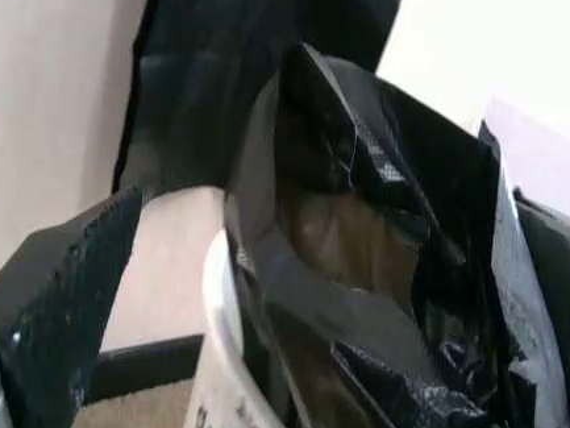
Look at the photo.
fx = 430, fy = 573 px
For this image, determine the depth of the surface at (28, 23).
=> 30.7 cm.
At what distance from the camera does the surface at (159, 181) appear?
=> 39.0 cm.
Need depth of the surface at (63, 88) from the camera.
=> 34.2 cm.
